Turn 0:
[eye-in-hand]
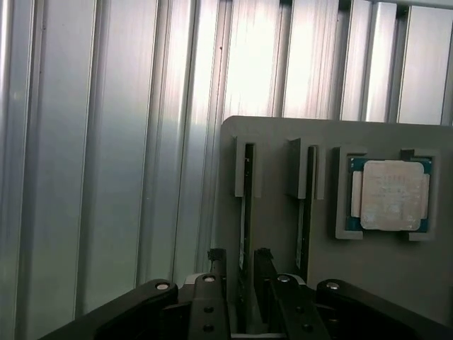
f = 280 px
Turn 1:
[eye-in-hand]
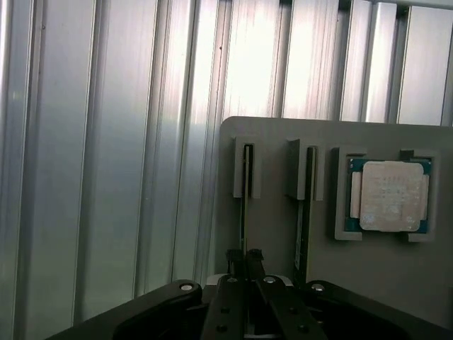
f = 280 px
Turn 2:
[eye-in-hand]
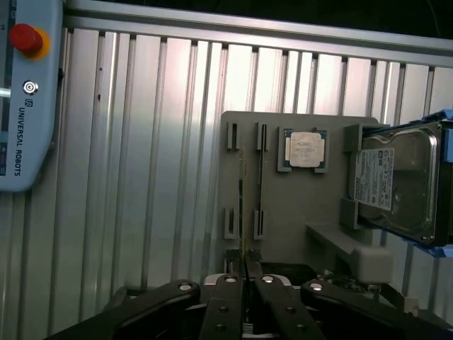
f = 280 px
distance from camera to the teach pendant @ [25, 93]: 0.318 m
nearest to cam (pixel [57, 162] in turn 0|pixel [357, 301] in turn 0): pixel [357, 301] in turn 0
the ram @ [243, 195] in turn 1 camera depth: 0.162 m
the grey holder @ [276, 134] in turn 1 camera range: 0.180 m
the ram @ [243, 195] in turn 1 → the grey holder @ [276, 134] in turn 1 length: 0.048 m
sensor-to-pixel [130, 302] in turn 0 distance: 0.087 m
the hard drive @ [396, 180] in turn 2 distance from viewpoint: 0.263 m
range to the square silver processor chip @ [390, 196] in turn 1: 0.170 m
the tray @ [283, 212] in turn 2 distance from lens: 0.364 m
